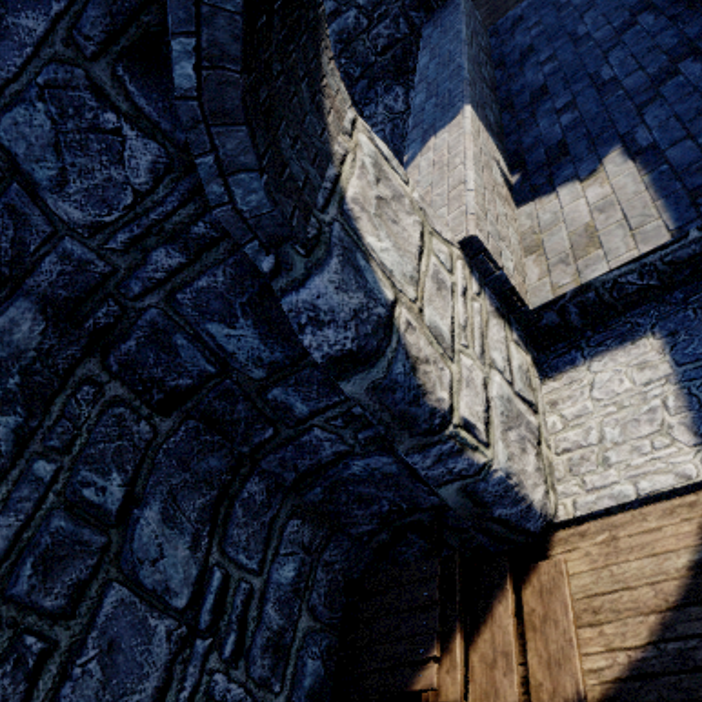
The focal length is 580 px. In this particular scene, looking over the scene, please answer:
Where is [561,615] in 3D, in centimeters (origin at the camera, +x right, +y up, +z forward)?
(140, -177, 374)

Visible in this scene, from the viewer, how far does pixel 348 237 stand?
138 inches

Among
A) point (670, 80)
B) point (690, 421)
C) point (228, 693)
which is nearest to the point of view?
point (228, 693)

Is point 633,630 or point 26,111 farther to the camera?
point 633,630

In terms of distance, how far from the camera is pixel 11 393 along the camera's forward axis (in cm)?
315

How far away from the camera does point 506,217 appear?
21.2ft

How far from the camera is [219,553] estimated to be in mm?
3723

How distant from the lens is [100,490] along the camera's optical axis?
3.29 m

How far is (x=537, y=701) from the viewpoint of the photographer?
11.4 feet

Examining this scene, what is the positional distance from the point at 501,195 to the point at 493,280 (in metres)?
1.74

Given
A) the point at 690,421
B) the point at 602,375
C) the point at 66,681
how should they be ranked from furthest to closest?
the point at 602,375 → the point at 690,421 → the point at 66,681

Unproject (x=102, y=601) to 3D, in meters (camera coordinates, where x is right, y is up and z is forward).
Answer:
(-1.33, -1.34, 3.00)

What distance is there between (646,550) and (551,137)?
225 inches

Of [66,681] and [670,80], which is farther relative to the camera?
[670,80]

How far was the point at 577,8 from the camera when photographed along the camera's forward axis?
10.3 m

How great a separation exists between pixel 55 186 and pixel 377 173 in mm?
2184

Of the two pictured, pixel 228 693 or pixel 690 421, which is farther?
pixel 690 421

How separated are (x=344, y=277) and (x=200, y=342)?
105 cm

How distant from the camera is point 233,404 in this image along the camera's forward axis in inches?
156

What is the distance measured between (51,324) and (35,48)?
4.78 ft

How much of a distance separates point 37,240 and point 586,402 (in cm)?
428

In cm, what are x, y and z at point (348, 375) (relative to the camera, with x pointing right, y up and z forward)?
(-2, -15, 332)

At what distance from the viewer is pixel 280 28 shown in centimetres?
306
